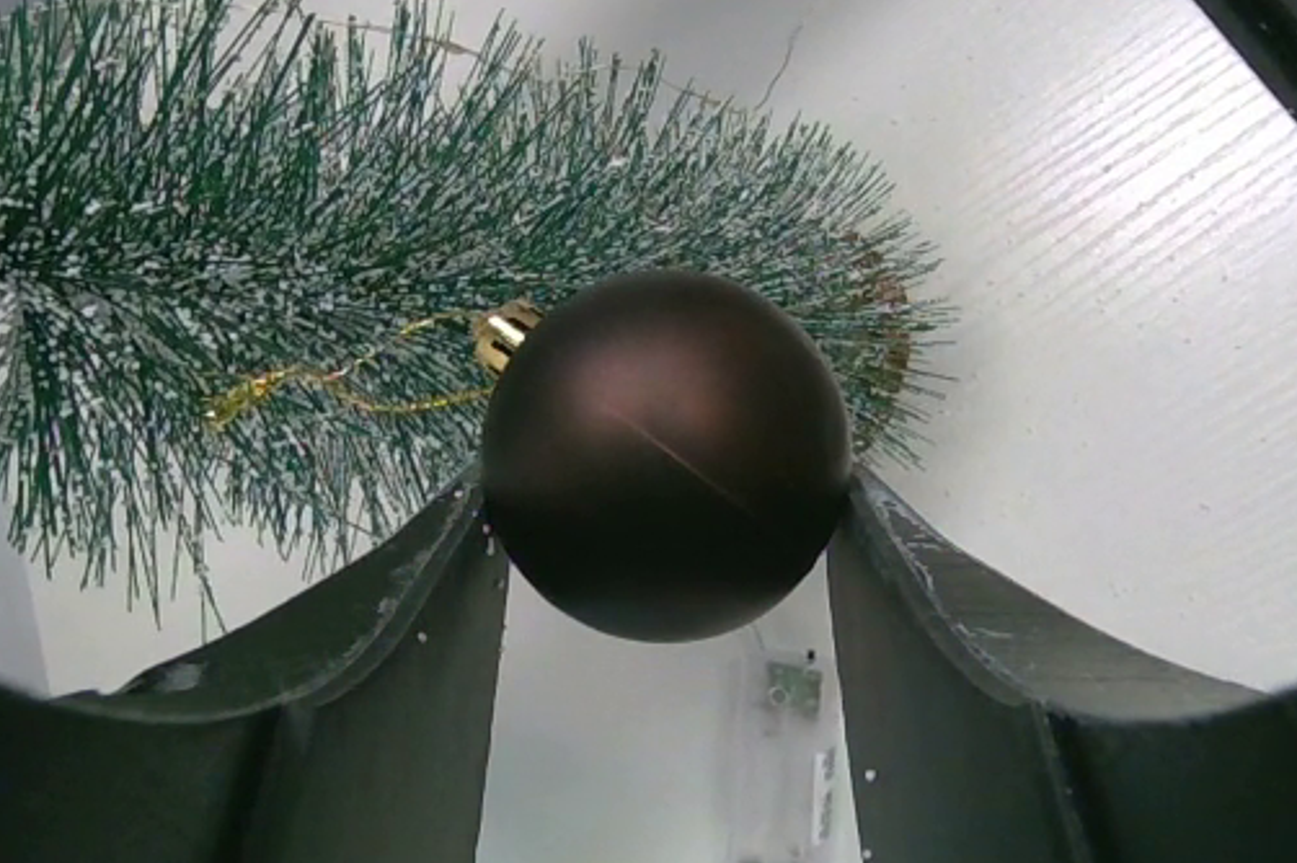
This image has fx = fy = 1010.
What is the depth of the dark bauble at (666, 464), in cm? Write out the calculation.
Physical size: about 4.7 cm
Edges: (666, 272), (666, 639)
Apparent size = 639 - 272 = 367 px
Distance = focal length * physical size / apparent size = 1010 * 4.7 / 367 = 12.9 cm
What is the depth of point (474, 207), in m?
0.20
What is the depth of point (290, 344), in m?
0.18
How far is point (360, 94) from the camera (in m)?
0.19
